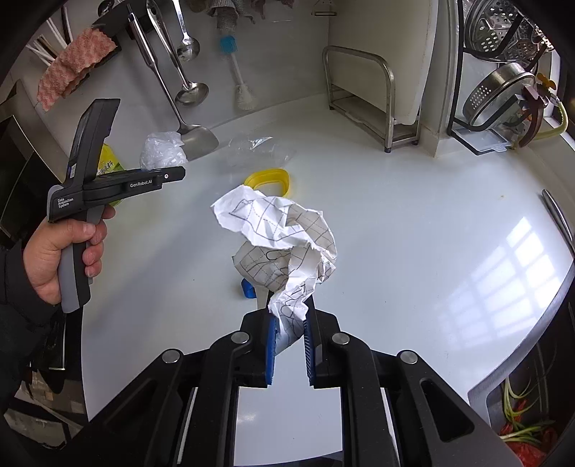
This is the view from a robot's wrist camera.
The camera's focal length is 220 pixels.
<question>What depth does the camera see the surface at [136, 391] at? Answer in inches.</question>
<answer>I'd say 1.7 in.</answer>
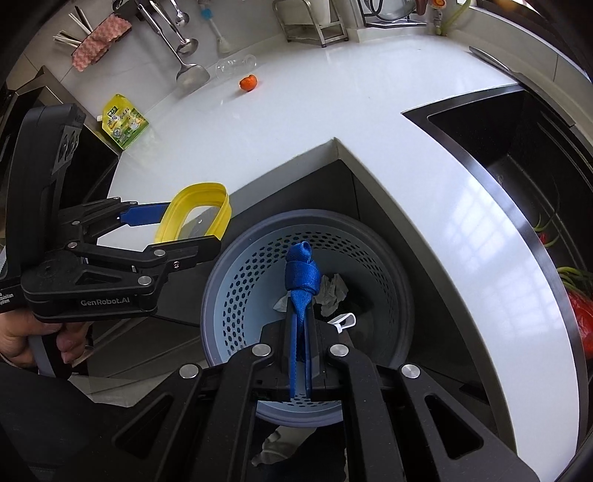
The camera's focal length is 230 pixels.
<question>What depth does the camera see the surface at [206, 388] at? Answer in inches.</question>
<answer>I'd say 2.5 in.</answer>
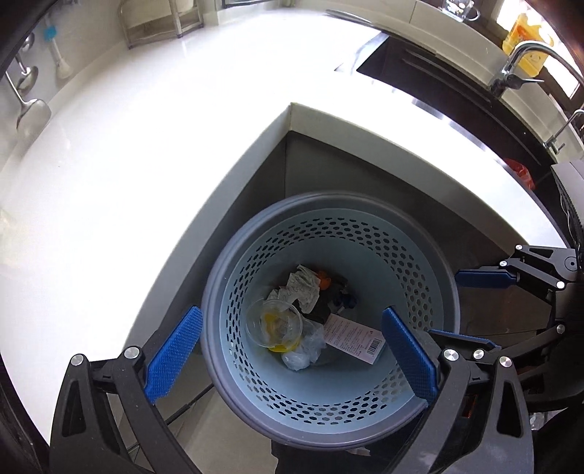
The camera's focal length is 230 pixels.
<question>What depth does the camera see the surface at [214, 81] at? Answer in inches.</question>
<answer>I'd say 7.5 in.</answer>
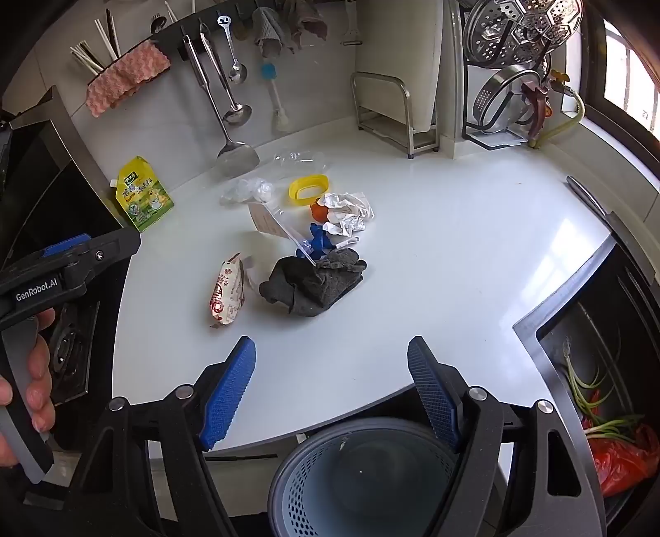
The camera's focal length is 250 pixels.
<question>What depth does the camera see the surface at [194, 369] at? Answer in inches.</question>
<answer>I'd say 11.0 in.</answer>
